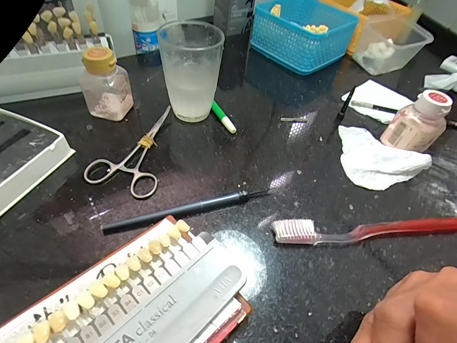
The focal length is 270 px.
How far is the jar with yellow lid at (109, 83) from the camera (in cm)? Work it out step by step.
Edge pixels: (97, 45), (116, 121)
Real size parallel to the image plane ≈ 8.6 cm
Size in pixels = √((116 − 97)² + (121 − 45)²) = 78 px
Distance from the camera = focal length × real size ÷ size in pixels = 270 × 8.6 ÷ 78 = 29.8 cm
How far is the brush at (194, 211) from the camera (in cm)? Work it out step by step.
Edge pixels: (101, 230), (271, 189)
Real size parallel to the image plane ≈ 15.7 cm
Size in pixels = √((271 − 101)² + (230 − 189)²) = 175 px
Distance from the camera = focal length × real size ÷ size in pixels = 270 × 15.7 ÷ 175 = 24.2 cm
